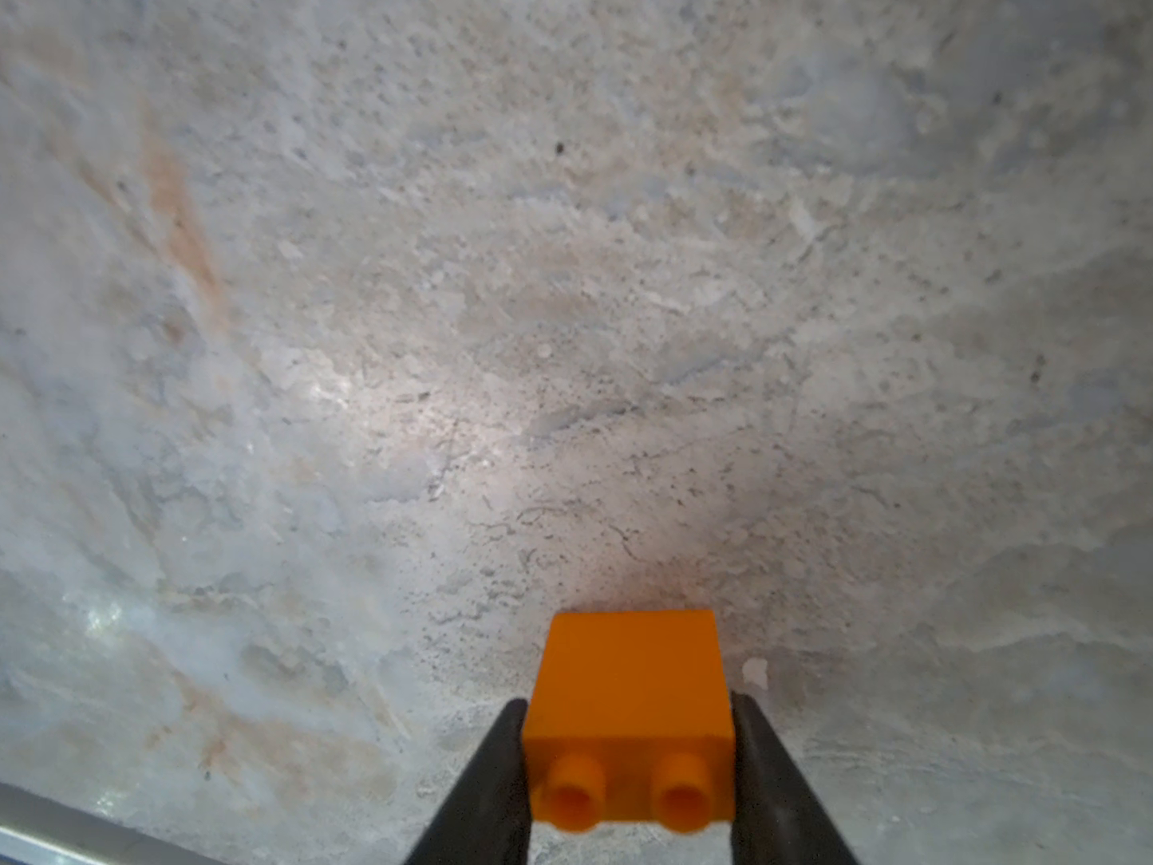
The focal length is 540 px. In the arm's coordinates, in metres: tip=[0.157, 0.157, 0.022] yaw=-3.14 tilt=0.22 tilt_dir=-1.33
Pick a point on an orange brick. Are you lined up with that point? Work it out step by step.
Orange brick: pixel (630, 678)
Spot straight below the gripper: (626, 722)
Gap right in the image ~ 0.001 m
Gap up in the image ~ 0.011 m
Image right, in the arm's axes = (cos(yaw), sin(yaw)) = (cos(-3.14), sin(-3.14)) = (-1.000, -0.002)
Image up, in the arm's axes = (-sin(yaw), cos(yaw)) = (0.002, -1.000)
Move = gap right * image right + gap up * image up = 0.001 * (-1.000, -0.002) + 0.011 * (0.002, -1.000) = (-0.001, -0.011) m
Goal = tip + move = (0.157, 0.157) + (-0.001, -0.011) = (0.156, 0.146) m
Distance to move = sqrt((-0.001)**2 + (-0.011)**2) = 0.011 m
Lined up (within 0.02 m)? 0.011 < 0.02, so yes
